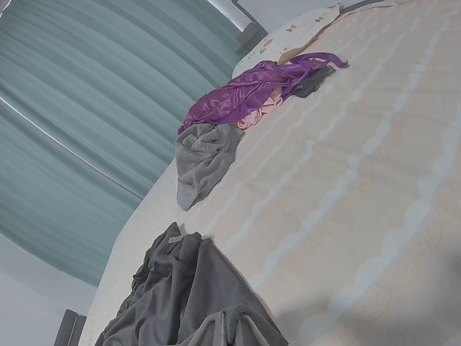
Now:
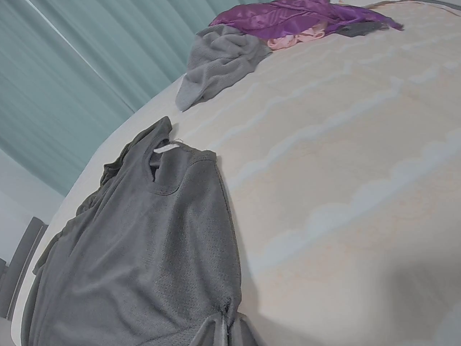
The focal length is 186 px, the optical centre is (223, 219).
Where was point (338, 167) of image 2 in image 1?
[315, 279]
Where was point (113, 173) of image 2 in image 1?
[142, 280]
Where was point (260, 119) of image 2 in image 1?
[251, 228]
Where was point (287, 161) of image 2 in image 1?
[278, 275]
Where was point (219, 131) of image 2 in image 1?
[221, 240]
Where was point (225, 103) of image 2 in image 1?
[219, 205]
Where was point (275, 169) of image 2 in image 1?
[271, 284]
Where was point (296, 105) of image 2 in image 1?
[276, 209]
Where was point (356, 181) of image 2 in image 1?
[329, 290]
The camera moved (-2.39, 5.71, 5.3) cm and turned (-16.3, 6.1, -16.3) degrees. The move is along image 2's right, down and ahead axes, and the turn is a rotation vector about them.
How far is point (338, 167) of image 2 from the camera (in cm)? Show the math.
In image 1: (315, 279)
Lens distortion: too large to triangulate
Depth ≈ 10.5 cm
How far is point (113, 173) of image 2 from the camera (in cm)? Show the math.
In image 1: (142, 280)
Lens distortion: too large to triangulate
Depth ≈ 33.4 cm
